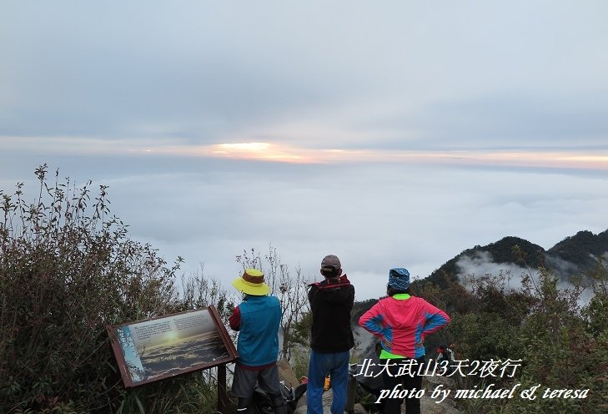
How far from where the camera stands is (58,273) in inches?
218

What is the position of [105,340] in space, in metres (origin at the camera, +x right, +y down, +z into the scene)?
(-1.95, 1.31, 5.59)

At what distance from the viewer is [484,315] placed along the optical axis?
9.29 m

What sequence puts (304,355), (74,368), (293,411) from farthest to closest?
1. (304,355)
2. (293,411)
3. (74,368)

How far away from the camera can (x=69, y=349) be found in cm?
534

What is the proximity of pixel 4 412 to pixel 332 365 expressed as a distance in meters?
3.17

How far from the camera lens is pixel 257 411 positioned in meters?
6.23

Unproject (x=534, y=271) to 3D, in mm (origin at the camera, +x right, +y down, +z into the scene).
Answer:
(3885, 1091, 9575)

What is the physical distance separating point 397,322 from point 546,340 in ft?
8.55

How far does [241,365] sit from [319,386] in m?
0.92

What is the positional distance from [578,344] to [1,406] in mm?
5874

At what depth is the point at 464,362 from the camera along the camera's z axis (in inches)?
339

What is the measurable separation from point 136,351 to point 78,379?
65 cm

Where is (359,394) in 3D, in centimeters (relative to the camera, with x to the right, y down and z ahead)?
(70, 235, 714)

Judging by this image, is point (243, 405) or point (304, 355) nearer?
point (243, 405)

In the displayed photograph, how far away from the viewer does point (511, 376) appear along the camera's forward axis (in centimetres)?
713

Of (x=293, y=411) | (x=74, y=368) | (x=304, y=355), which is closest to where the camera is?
(x=74, y=368)

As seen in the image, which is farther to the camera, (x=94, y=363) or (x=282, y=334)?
(x=282, y=334)

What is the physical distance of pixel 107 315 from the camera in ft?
19.4

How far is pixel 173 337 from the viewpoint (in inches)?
227

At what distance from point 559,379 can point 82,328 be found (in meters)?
4.80

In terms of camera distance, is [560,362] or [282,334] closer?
[560,362]

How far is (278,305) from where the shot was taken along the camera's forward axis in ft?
19.5
